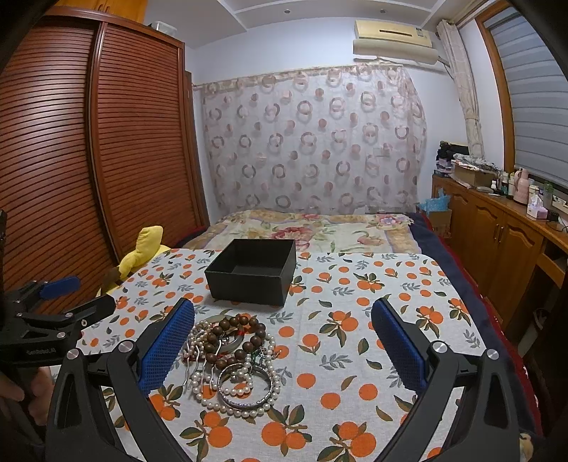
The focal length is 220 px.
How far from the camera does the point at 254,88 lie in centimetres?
183.8

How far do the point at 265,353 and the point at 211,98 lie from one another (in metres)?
2.500

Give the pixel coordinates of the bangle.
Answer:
[249,400]

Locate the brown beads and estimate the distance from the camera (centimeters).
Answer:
[231,327], 27.4 centimeters

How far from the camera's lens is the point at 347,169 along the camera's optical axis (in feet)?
6.610

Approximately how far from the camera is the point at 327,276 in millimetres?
394

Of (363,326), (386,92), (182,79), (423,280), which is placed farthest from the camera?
(386,92)

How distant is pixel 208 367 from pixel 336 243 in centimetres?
99.5

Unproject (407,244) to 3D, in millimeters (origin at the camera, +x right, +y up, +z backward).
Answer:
(654, -25, -1020)

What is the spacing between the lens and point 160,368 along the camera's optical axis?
70 millimetres

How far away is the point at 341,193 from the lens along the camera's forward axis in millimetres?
2126

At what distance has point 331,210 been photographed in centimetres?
221.9

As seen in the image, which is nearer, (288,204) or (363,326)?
(363,326)

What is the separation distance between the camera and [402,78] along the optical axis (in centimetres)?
146.6

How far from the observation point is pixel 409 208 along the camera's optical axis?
195.7cm

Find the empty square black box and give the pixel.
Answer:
(254,272)

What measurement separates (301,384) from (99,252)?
0.968 meters

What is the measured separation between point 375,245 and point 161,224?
1.160 metres

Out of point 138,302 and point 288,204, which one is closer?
point 138,302

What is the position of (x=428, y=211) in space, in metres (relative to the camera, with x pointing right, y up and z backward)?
(1.241, 0.240, -1.556)
